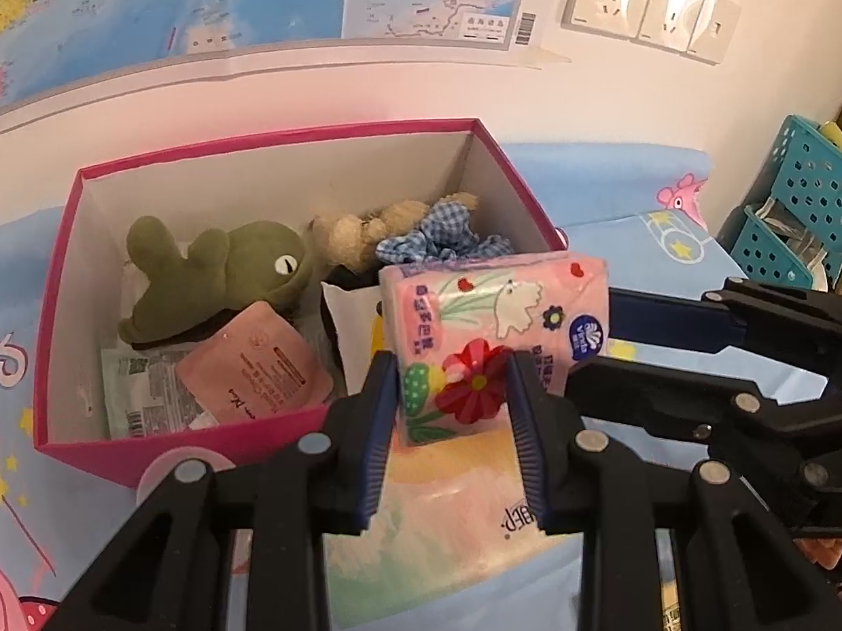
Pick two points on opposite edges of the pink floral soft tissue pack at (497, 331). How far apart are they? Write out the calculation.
Physical span ≈ 4.9 cm
Edge pixels: (491, 259), (506, 418)
Span in the image = √((506 - 491)² + (418 - 259)²) = 160 px
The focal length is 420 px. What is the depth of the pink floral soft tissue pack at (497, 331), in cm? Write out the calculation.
Distance from the camera = focal length · physical span / span in the image = 420 · 4.9 / 160 = 12.9 cm
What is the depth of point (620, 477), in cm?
6.5
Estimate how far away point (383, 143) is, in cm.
26.4
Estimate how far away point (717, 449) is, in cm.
8.8
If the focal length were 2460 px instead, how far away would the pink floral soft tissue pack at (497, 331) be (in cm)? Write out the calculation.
Distance from the camera = focal length · physical span / span in the image = 2460 · 4.9 / 160 = 75.3 cm
